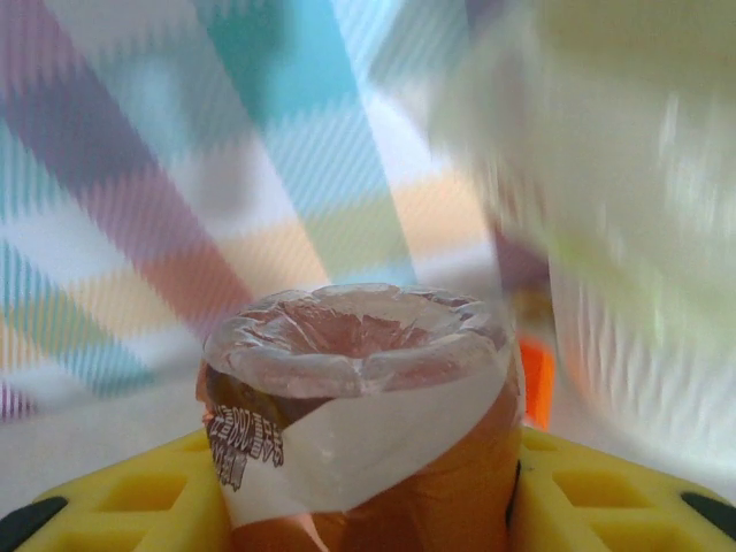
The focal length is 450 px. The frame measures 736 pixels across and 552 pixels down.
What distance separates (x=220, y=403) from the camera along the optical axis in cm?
6.8

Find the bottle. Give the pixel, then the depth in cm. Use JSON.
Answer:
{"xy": [357, 391], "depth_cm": 6.1}

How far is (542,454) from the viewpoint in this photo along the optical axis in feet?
0.244

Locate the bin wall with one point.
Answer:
(620, 345)

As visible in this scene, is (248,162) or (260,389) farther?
(248,162)

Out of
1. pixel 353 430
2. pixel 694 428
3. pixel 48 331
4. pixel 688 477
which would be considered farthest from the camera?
pixel 48 331

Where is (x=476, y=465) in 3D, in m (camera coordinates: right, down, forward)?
(0.016, 0.027, 0.064)

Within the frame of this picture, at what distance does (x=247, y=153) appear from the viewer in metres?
0.371

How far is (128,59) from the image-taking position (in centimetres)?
31.4

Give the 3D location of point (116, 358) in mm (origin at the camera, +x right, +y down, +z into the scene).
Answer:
(-294, 96, 537)

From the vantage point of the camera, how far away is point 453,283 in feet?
1.620

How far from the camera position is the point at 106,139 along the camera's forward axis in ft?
1.157

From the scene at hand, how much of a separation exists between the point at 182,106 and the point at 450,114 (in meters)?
0.208

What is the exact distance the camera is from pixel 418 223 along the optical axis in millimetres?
435

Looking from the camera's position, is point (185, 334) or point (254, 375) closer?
point (254, 375)

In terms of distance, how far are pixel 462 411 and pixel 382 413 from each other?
0.012 m

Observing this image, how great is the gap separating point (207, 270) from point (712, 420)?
425 mm

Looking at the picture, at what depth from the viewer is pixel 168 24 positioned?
11.88 inches

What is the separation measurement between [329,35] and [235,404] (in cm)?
31.2
